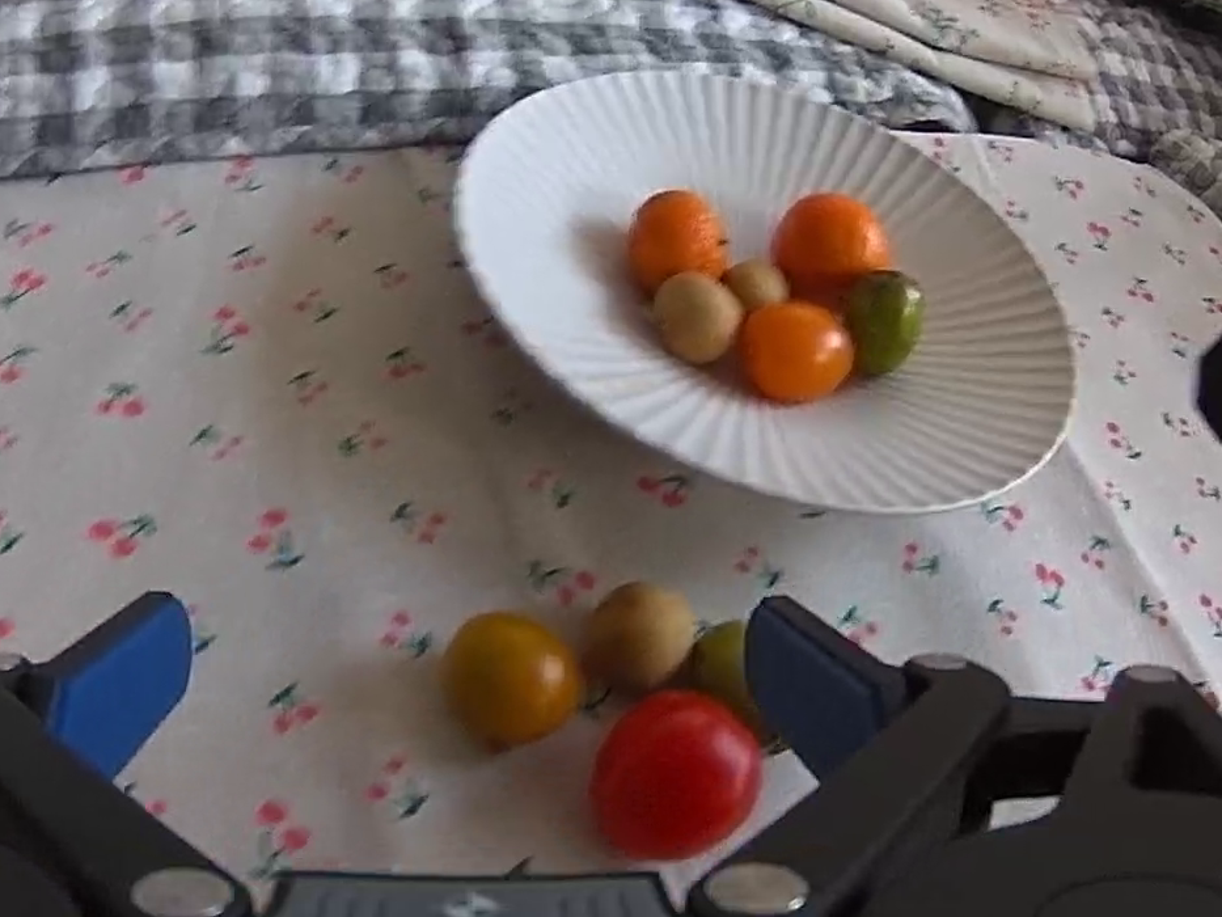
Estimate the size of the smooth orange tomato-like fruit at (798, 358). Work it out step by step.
Real span ≈ 3.2 cm
Endpoints: (787, 303), (807, 402)
Span in the image = √((807 - 787)² + (402 - 303)²) = 101 px
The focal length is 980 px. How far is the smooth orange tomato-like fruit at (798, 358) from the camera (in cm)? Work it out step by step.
Depth = focal length · real span / span in the image = 980 · 3.2 / 101 = 31.0 cm
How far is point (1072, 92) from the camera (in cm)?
44.3
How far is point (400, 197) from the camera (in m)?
0.359
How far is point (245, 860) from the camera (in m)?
0.195
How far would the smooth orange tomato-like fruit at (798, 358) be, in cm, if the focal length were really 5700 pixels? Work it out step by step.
Depth = focal length · real span / span in the image = 5700 · 3.2 / 101 = 180.6 cm
